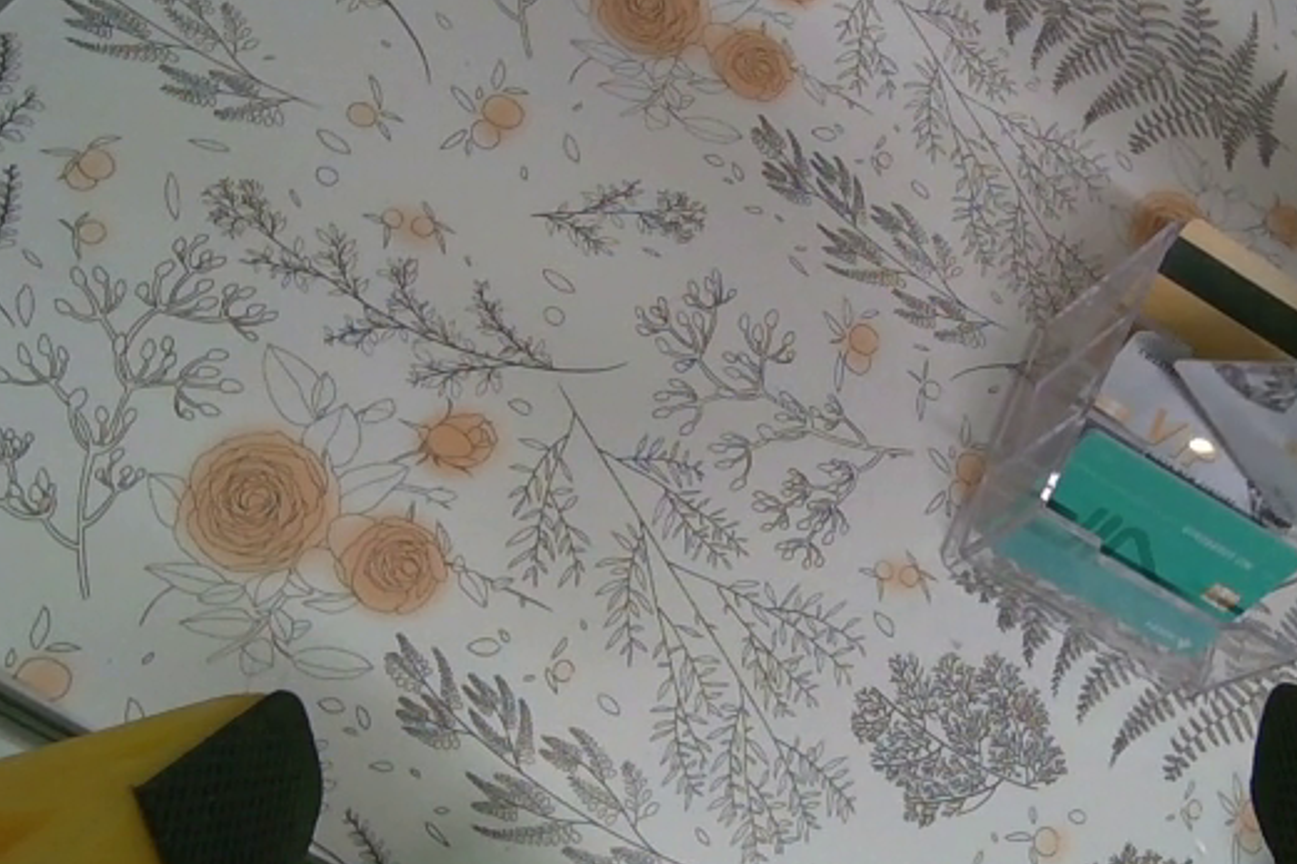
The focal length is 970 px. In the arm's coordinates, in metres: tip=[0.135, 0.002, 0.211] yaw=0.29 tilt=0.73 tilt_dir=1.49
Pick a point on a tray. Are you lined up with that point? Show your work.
Tray: pixel (1036, 434)
Where the gripper would land if lowered straight down: (569, 648)
Offset right in the image ≈ 0.141 m
Offset up in the image ≈ 0.063 m
Image right, in the arm's axes = (cos(yaw), sin(yaw)) = (cos(0.29), sin(0.29)) = (0.958, 0.286)
Image up, in the arm's axes = (-sin(yaw), cos(yaw)) = (-0.286, 0.958)
Move = offset right · image right + offset up · image up = 0.141 · (0.958, 0.286) + 0.063 · (-0.286, 0.958) = (0.117, 0.101) m
Target = tip + move = (0.135, 0.002) + (0.117, 0.101) = (0.252, 0.103) m
Distance to move = √(0.117² + 0.101²) = 0.155 m
Lined up (within 0.02 m)? 0.155 ≥ 0.02, so no
